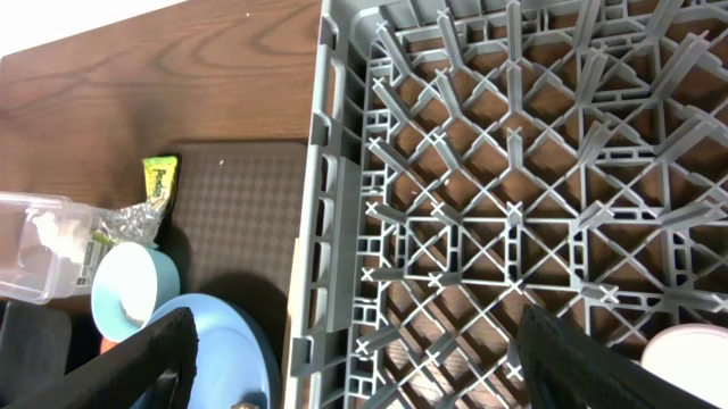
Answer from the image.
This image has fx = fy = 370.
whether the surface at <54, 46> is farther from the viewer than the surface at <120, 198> yes
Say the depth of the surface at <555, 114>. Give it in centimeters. approximately 32.8 cm
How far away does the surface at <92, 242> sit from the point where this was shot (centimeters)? approximately 47.7 cm
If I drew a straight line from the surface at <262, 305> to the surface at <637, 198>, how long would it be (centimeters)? approximately 37.4 cm
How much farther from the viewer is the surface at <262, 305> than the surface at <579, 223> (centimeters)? approximately 12.5 cm
